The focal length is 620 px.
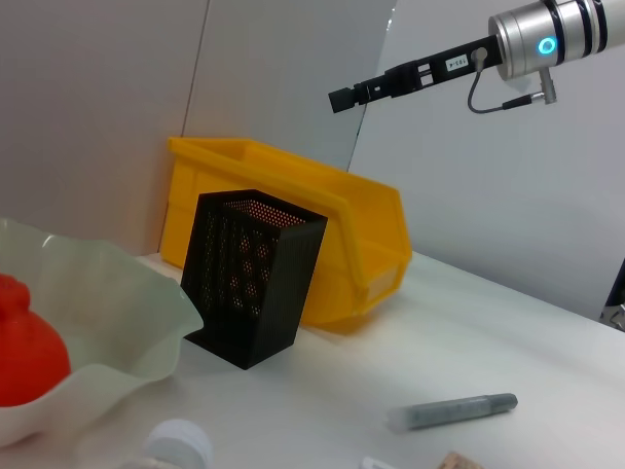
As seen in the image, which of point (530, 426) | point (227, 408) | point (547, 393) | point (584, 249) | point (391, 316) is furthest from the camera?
point (584, 249)

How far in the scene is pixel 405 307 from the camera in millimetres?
676

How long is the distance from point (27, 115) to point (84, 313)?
0.15m

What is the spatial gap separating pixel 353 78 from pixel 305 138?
4.83 inches

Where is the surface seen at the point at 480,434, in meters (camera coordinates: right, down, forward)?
(0.120, 0.143, 0.449)

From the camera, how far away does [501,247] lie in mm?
908

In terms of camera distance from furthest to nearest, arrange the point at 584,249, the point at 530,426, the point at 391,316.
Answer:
the point at 584,249
the point at 391,316
the point at 530,426

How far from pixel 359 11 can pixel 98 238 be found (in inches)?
18.30

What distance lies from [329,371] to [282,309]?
0.209 feet

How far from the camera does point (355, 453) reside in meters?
0.38

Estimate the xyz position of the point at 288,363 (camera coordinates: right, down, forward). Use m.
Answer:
(-0.018, 0.098, 0.474)

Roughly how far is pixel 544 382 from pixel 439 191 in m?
0.40

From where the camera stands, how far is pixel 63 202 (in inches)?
19.73

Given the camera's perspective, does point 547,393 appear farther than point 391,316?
No

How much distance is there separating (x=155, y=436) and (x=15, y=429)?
6.6 cm

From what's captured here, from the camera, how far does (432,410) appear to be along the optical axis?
0.44 metres

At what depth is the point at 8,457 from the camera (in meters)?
0.30

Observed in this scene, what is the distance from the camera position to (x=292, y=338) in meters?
0.50

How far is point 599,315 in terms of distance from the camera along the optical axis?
86.9 centimetres

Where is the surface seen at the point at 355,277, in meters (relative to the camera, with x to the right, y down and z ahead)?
(0.035, 0.035, 0.514)

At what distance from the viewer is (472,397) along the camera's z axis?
0.47 metres

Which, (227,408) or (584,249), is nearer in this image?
(227,408)

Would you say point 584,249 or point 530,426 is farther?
point 584,249
